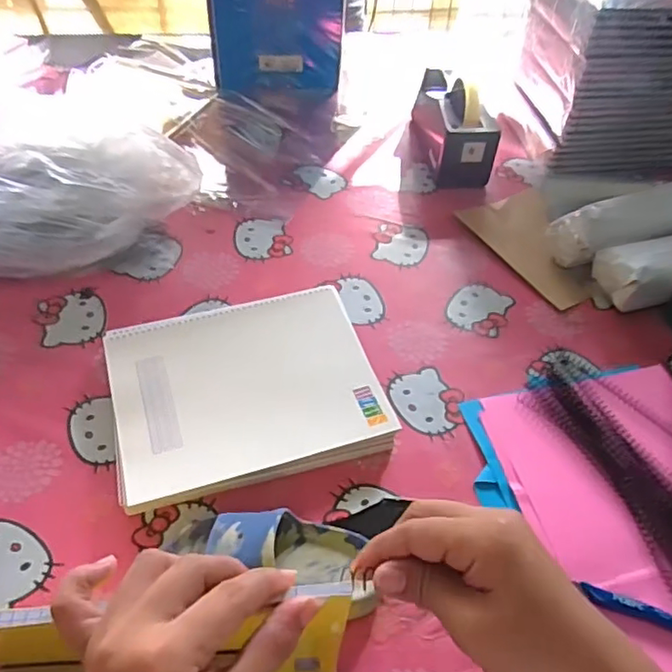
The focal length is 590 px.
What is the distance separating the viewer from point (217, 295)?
707 mm

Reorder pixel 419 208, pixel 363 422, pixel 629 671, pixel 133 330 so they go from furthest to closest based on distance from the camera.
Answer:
pixel 419 208 > pixel 133 330 > pixel 363 422 > pixel 629 671

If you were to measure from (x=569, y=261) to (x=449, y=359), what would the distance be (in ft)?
0.69

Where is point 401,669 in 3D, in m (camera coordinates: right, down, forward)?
(0.051, 0.256, 0.456)

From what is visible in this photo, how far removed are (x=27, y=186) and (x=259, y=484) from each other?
0.41 meters

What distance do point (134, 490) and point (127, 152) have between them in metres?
0.39

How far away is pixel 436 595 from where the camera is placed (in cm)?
27.7

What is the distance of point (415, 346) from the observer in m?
0.66

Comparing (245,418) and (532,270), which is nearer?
(245,418)

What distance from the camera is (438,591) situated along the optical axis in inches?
10.92

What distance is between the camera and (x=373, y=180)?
863mm

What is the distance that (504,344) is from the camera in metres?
0.67

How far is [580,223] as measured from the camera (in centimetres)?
71.2

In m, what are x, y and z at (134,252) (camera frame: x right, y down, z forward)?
(-0.243, -0.101, 0.720)

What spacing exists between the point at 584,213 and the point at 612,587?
1.382 feet

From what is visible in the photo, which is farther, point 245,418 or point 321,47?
point 321,47

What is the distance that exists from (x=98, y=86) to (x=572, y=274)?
845 millimetres

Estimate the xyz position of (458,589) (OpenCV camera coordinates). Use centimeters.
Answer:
(5.7, 11.6, 27.3)

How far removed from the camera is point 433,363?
0.65m

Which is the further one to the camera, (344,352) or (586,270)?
(586,270)

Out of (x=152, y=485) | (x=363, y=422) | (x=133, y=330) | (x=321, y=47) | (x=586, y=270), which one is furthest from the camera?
(x=321, y=47)

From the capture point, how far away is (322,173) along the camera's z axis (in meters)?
0.88

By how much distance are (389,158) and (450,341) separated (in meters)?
0.36
